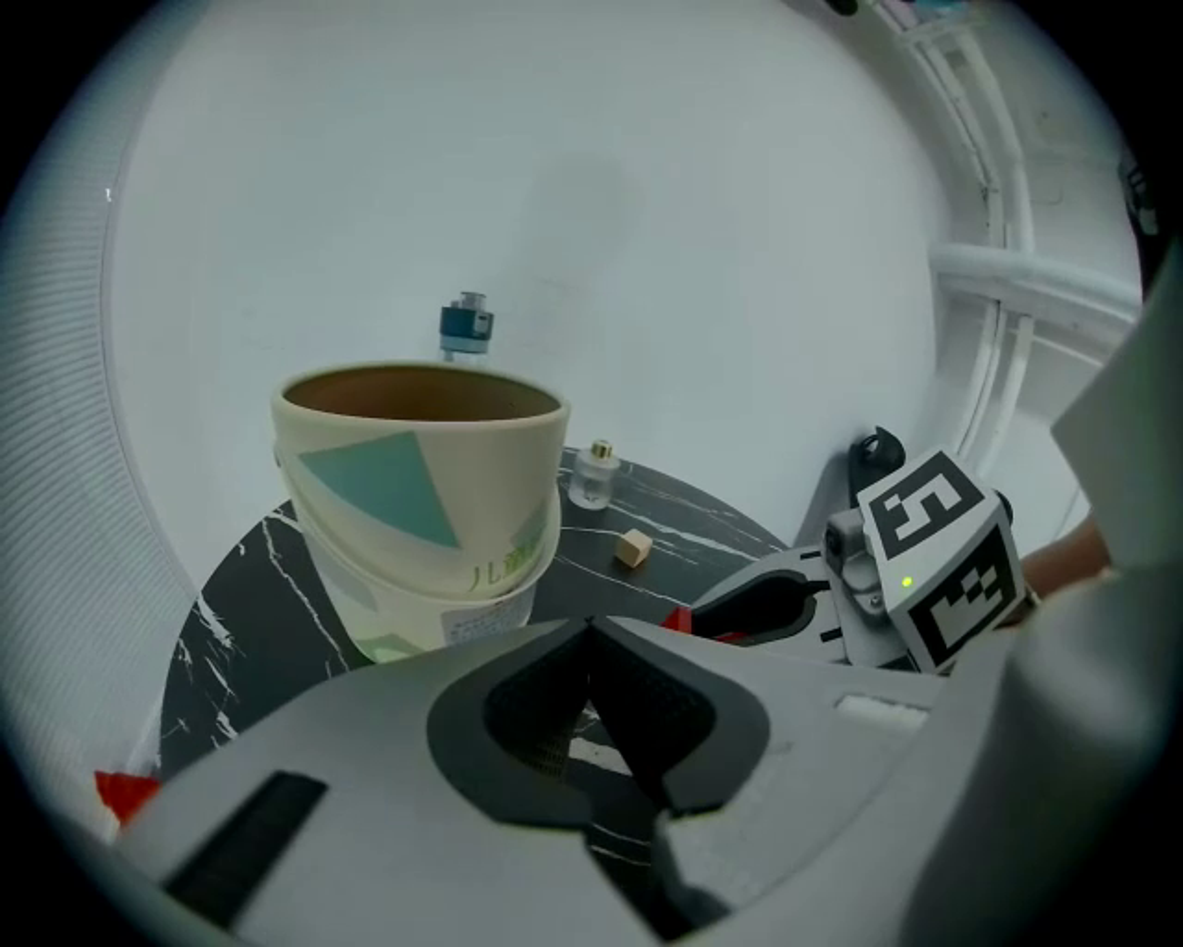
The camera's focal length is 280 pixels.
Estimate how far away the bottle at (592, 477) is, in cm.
41.0
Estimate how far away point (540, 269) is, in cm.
52.0
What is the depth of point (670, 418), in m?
0.749
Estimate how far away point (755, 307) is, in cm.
64.7
